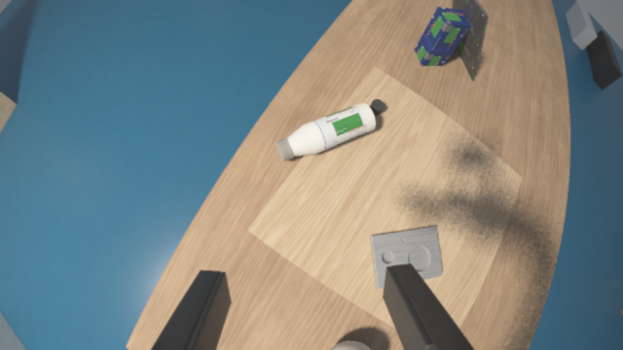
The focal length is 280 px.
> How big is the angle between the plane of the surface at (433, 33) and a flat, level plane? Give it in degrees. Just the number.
90
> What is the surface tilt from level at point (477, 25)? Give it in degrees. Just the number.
63
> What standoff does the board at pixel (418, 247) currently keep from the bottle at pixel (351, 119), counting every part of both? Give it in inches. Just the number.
5.3
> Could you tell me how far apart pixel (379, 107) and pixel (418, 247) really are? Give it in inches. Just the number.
8.6
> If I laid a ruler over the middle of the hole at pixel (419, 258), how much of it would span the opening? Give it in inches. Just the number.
1.5
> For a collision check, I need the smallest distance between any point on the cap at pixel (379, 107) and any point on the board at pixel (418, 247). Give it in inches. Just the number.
7.3
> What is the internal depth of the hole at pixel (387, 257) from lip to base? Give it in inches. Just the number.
0.3
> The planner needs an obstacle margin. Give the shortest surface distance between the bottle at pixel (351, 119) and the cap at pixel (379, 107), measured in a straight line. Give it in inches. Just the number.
0.8
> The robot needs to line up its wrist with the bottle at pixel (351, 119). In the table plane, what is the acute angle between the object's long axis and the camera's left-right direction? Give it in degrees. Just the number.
25
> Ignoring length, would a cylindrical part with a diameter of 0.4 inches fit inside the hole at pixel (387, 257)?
yes
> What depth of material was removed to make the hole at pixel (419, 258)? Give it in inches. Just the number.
0.2
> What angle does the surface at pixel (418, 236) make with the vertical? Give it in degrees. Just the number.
90
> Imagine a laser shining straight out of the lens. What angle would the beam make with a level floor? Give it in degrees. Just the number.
73
